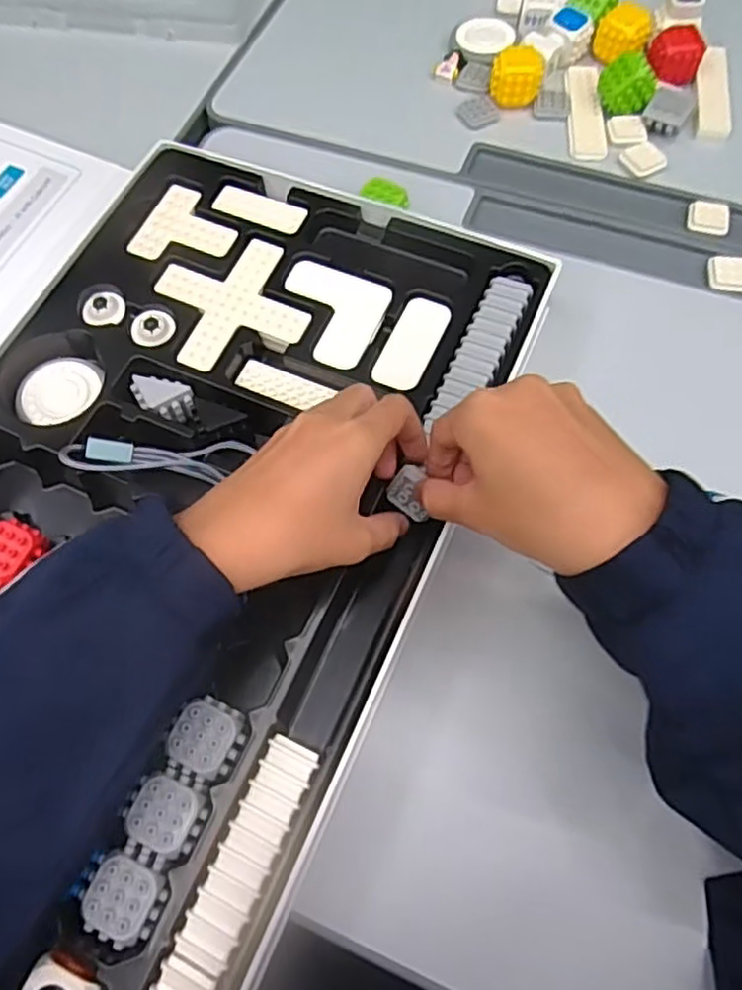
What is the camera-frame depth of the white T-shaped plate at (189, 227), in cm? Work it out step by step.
Opposite edges: (133, 236), (238, 236)
Actual size parallel to the image plane ≈ 7.0 cm
Apparent size = 238 - 133 = 105 px
Focal length ≈ 690 px
Distance from the camera = focal length × actual size / apparent size = 690 × 7.0 / 105 = 46.0 cm
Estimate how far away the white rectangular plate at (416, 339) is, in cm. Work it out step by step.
Opposite edges: (433, 301), (389, 388)
Actual size parallel to the image plane ≈ 5.9 cm
Apparent size = √((433 - 389)² + (388 - 301)²) = 97 px
Distance from the camera = focal length × actual size / apparent size = 690 × 5.9 / 97 = 42.0 cm
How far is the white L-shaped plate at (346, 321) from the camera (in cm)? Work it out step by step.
Opposite edges: (283, 284), (383, 318)
Actual size parallel to the image plane ≈ 6.6 cm
Apparent size = √((383 - 283)² + (318 - 284)²) = 106 px
Distance from the camera = focal length × actual size / apparent size = 690 × 6.6 / 106 = 43.0 cm
